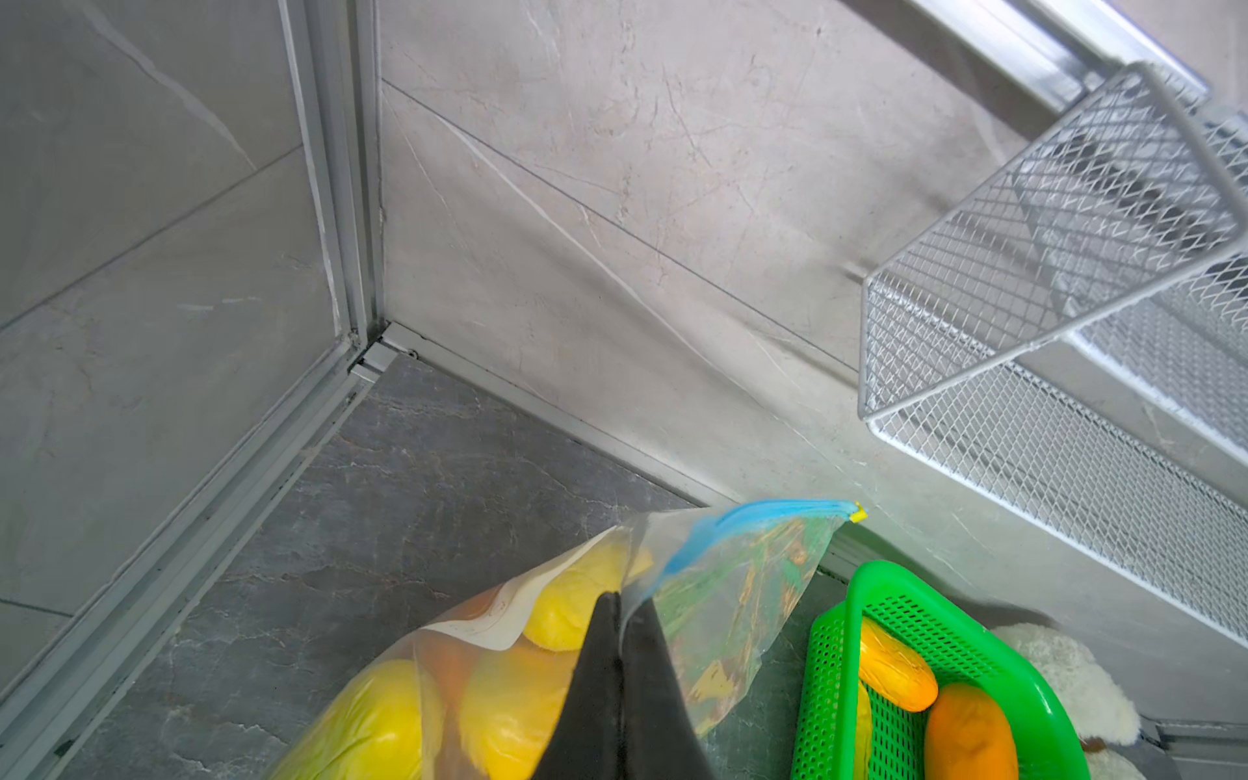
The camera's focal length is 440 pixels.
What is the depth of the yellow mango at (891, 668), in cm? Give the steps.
Actual size ≈ 5.1 cm
Opposite edges: (876, 690), (908, 647)
Size in the image = √((908 - 876)² + (690 - 647)²) = 54 px
Depth = focal length × actual size / size in the image = 440 × 5.1 / 54 = 41.6 cm
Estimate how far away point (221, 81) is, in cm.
23.3
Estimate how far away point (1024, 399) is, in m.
0.277
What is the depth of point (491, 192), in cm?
32.1
